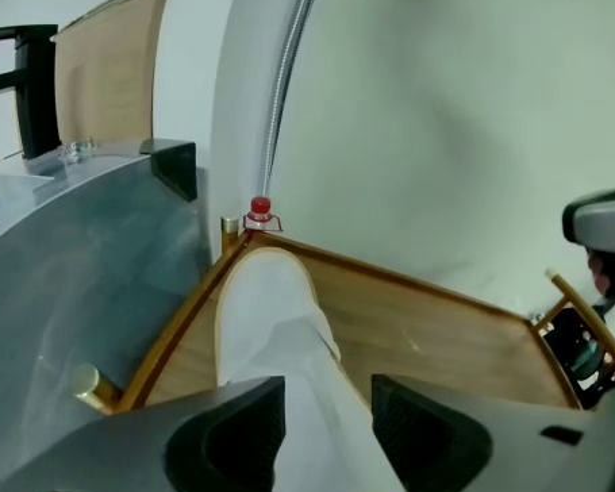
Operator: Can you tell how far the point at <416, 272> is from the camera? A rough figure will do. Don't use digits.
Robot: four hundred eighty-five millimetres
Operator: Which is closest to the camera between the point at <225, 143> and the point at <476, 161>?
Robot: the point at <225, 143>
Operator: Looking at this photo, what's the depth of the point at <157, 243>? A rough figure will do. Don't use digits.
Robot: one hundred seventy-five millimetres
Operator: Compute the depth of the point at <480, 335> in camera coordinates. A rough figure will do. Don't use digits.
Robot: two hundred forty-one millimetres
